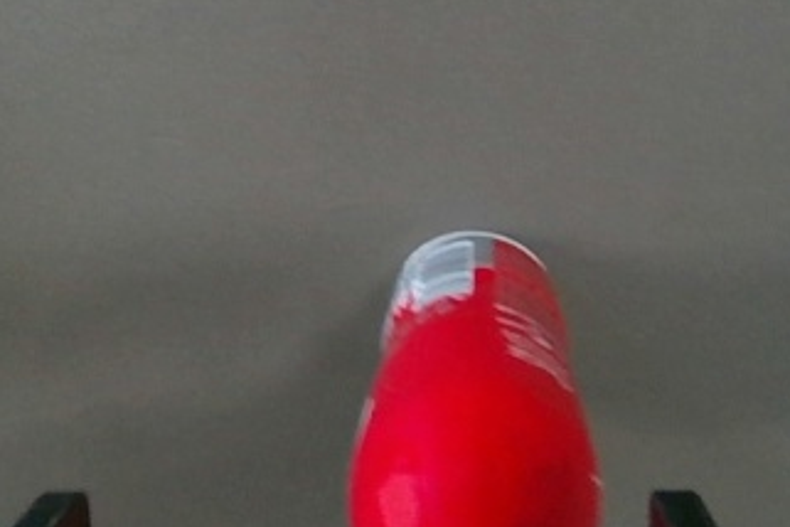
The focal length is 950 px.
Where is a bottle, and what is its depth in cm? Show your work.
Position in the image: (471, 483)
Edges: (350, 502), (599, 502)
Apparent size = 599 - 350 = 249 px
True size: about 4.3 cm
Distance from the camera = focal length * true size / apparent size = 950 * 4.3 / 249 = 16.4 cm
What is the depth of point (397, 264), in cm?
28.7
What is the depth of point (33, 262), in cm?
28.8
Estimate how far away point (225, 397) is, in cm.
29.7
